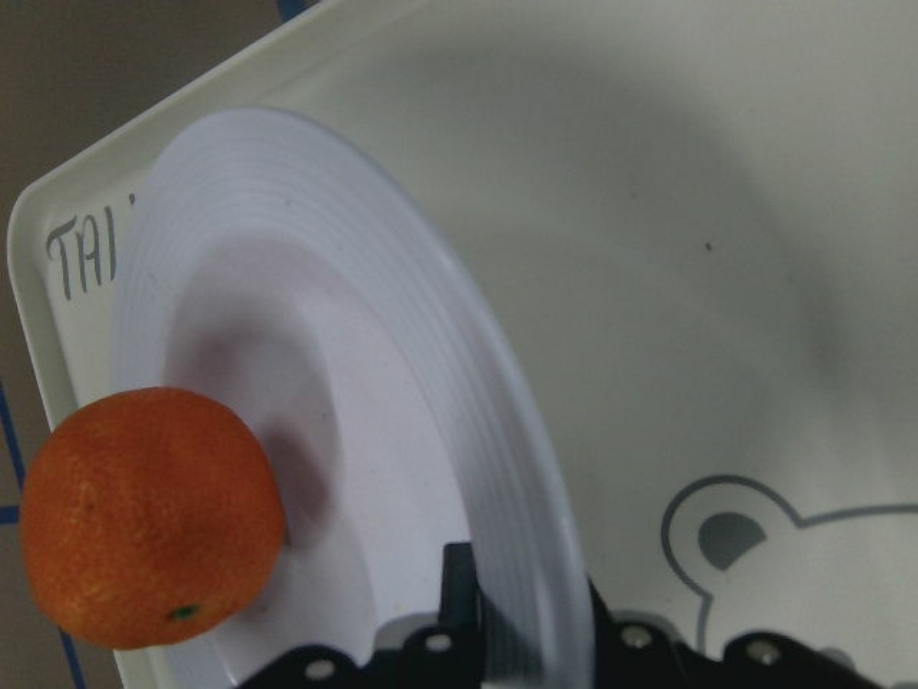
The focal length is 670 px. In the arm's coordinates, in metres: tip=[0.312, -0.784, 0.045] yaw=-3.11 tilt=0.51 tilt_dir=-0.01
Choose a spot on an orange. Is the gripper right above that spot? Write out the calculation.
Orange: at (151, 517)
Going straight down, the gripper lands at: (567, 532)
Gap right in the picture ≈ -0.076 m
Gap up in the picture ≈ 0.018 m
Picture right, in the arm's axes = (cos(yaw), sin(yaw)) = (cos(-3.11), sin(-3.11)) = (-1.000, -0.032)
Picture up, in the arm's axes = (-sin(yaw), cos(yaw)) = (0.032, -1.000)
Move = gap right × picture right + gap up × picture up = -0.076 × (-1.000, -0.032) + 0.018 × (0.032, -1.000) = (0.077, -0.016) m
Goal = tip + move = (0.312, -0.784) + (0.077, -0.016) = (0.389, -0.800) m
Distance to move = √(0.077² + (-0.016)²) = 0.079 m
Lined up (within 0.02 m)? 0.079 ≥ 0.02, so no
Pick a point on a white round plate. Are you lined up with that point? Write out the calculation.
White round plate: at (289, 287)
Going straight down, the gripper lands at: (567, 532)
Gap right in the picture ≈ -0.055 m
Gap up in the picture ≈ 0.073 m
Picture right, in the arm's axes = (cos(yaw), sin(yaw)) = (cos(-3.11), sin(-3.11)) = (-1.000, -0.032)
Picture up, in the arm's axes = (-sin(yaw), cos(yaw)) = (0.032, -1.000)
Move = gap right × picture right + gap up × picture up = -0.055 × (-1.000, -0.032) + 0.073 × (0.032, -1.000) = (0.057, -0.071) m
Goal = tip + move = (0.312, -0.784) + (0.057, -0.071) = (0.369, -0.855) m
Distance to move = √(0.057² + (-0.071)²) = 0.091 m
Lined up (within 0.02 m)? 0.091 ≥ 0.02, so no
